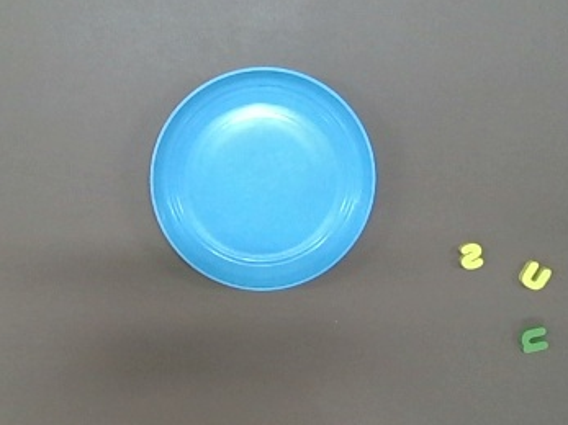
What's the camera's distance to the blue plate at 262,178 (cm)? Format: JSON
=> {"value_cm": 57.4}
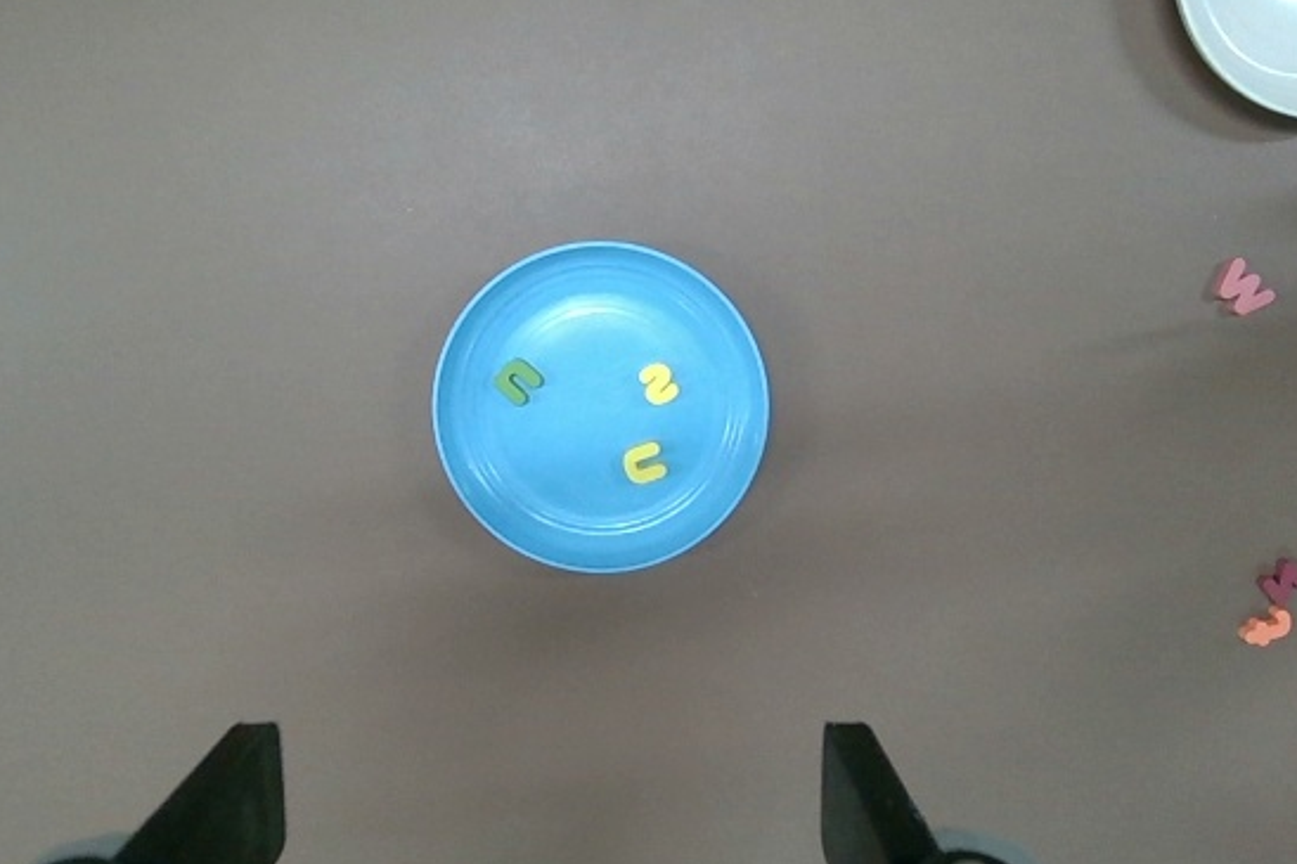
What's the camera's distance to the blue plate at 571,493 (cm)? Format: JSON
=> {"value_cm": 56.3}
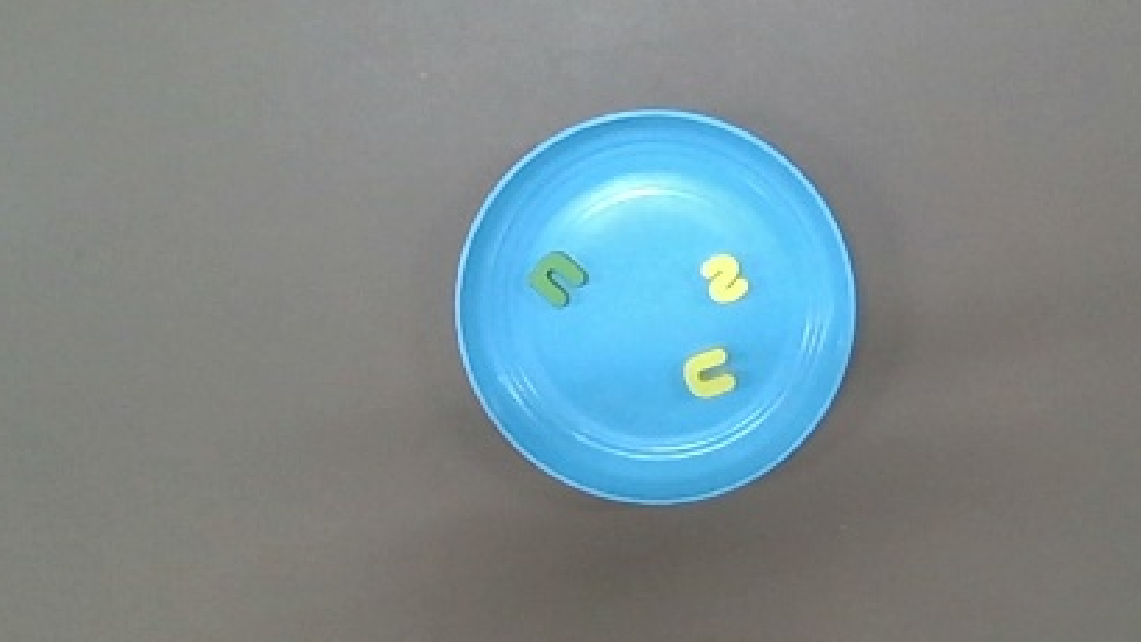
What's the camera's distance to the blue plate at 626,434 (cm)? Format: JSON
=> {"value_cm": 56.0}
